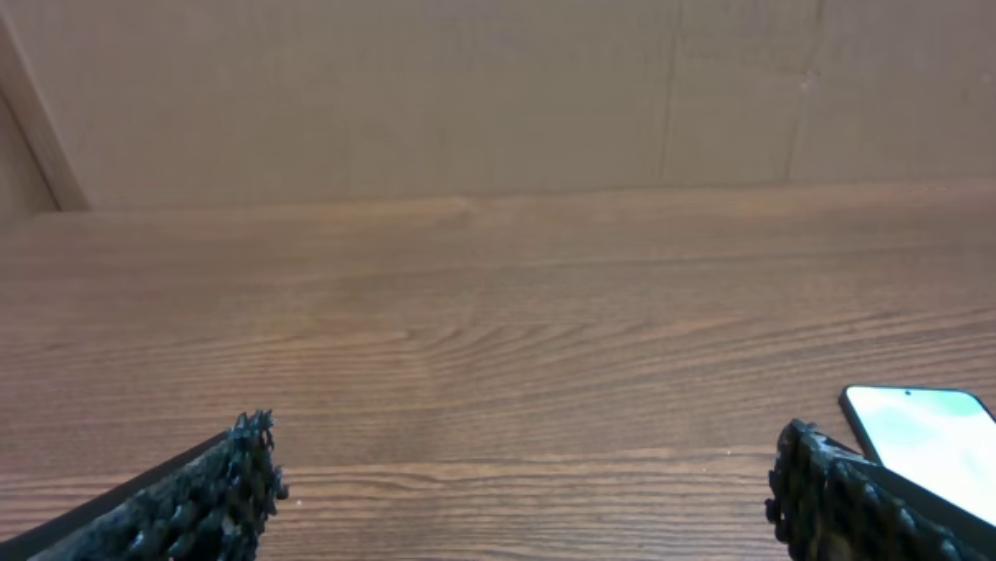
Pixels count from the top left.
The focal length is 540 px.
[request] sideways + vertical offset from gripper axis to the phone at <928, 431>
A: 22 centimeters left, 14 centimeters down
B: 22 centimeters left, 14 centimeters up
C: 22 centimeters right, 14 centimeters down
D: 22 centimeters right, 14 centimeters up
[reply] C
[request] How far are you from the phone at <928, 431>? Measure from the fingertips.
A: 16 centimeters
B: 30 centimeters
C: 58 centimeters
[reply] B
